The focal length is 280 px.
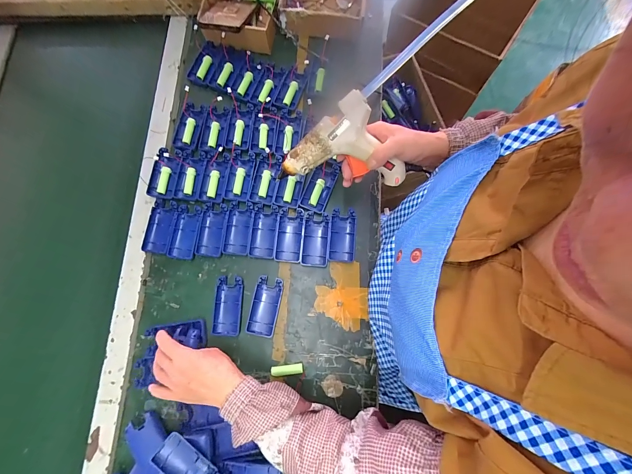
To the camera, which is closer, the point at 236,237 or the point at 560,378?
the point at 560,378

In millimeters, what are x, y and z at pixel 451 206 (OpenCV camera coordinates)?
(140, -32, 292)

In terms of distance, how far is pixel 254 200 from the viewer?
0.502m

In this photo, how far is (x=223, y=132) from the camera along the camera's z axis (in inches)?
21.08

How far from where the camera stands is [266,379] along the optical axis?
449 millimetres

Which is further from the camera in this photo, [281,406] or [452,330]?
[281,406]

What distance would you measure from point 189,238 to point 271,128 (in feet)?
0.825

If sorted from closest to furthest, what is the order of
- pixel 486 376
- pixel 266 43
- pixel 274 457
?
pixel 486 376
pixel 274 457
pixel 266 43

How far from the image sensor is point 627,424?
145 mm

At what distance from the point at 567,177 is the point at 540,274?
0.227 feet

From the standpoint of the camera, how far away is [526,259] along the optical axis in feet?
0.656

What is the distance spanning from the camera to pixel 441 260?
0.888 feet

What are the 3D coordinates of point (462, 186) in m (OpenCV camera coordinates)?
(0.150, -0.052, 0.288)

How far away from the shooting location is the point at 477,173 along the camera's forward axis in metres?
0.281

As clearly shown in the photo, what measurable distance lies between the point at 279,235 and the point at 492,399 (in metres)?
0.366

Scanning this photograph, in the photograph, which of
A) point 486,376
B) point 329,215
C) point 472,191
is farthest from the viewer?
point 329,215

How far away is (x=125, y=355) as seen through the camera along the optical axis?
17.98 inches

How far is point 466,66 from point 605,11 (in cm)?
139.0

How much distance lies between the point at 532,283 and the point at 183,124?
0.578 meters

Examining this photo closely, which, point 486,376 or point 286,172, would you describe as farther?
point 286,172

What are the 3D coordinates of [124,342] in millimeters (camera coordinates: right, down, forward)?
(-312, 172, 460)

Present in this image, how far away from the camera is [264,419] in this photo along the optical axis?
34.7 cm

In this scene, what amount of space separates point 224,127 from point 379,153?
317 mm
